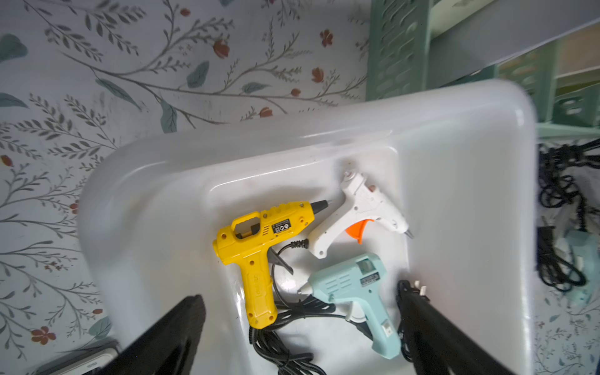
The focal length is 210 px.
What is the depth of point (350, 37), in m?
0.246
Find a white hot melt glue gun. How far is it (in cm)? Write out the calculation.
Location: (367, 206)
Edge pixels: (344, 173), (360, 243)
Apparent size = √((360 - 344)² + (243 - 173)²) = 72 px
True size ≈ 8.4 cm
Depth = focal length · true size / apparent size = 210 · 8.4 / 72 = 24.5 cm
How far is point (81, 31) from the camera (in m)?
0.187
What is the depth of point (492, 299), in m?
0.210
